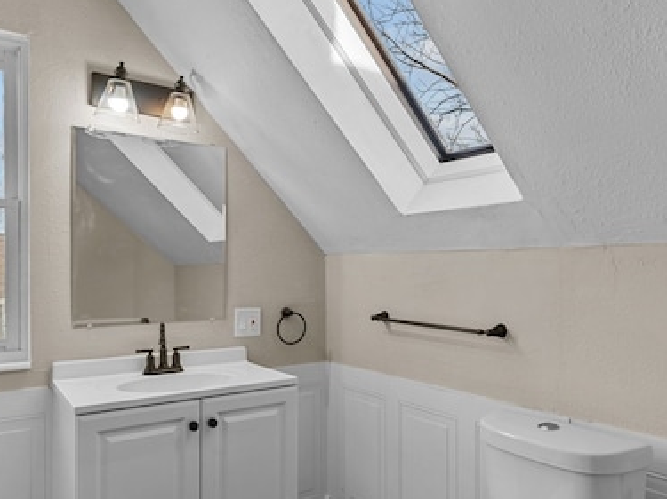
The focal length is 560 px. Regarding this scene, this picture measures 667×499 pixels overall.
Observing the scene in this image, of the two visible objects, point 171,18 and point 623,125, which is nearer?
point 623,125

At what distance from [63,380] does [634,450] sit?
1.81 meters

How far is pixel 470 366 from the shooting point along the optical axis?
1.94 metres

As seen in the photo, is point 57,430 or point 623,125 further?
point 57,430

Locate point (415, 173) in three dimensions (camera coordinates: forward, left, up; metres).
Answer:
(2.06, -0.30, 0.27)

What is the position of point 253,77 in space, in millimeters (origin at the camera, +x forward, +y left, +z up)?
(2077, 286, 615)

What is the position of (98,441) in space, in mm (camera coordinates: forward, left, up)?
(1655, 697, -573)

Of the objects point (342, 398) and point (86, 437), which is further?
point (342, 398)

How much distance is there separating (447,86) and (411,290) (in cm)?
76

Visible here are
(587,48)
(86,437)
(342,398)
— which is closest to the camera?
(587,48)

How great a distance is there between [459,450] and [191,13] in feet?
5.95

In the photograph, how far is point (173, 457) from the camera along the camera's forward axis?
5.81 ft

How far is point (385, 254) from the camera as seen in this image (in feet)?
7.66

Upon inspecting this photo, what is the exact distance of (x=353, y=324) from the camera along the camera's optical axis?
251cm

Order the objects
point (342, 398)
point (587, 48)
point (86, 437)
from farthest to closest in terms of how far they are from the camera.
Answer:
1. point (342, 398)
2. point (86, 437)
3. point (587, 48)

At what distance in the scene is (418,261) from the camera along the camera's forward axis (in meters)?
2.17

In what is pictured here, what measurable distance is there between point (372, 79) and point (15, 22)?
1.25 meters

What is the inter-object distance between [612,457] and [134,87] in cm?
205

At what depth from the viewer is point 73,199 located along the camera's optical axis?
2.10 metres

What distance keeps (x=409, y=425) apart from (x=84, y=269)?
137 cm

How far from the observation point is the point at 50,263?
2.05 metres

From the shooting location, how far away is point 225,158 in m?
2.43

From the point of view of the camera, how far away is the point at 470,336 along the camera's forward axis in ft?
6.35
